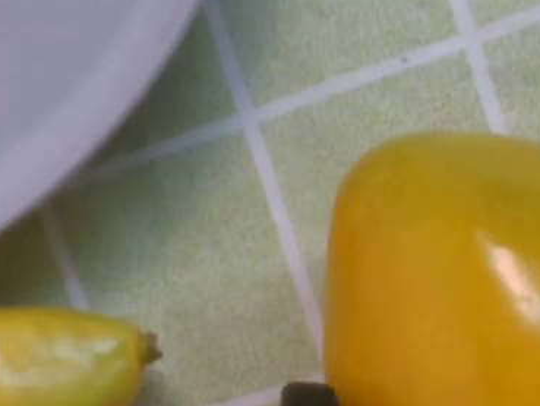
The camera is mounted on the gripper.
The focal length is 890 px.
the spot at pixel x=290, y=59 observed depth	0.166 meters
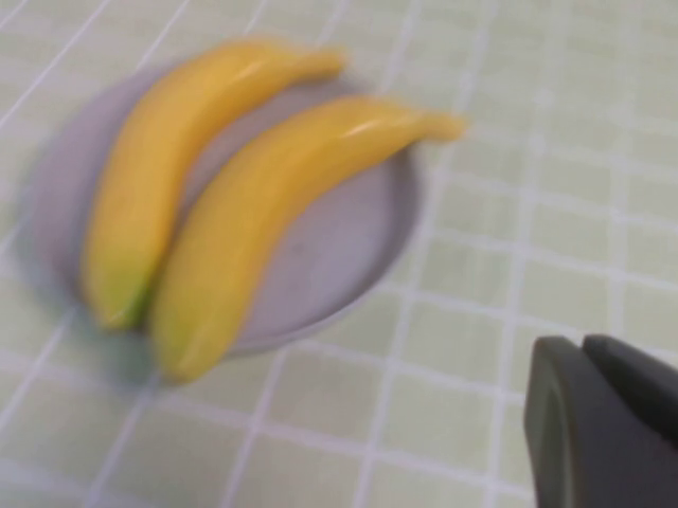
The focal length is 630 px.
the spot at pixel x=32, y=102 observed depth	0.354 meters
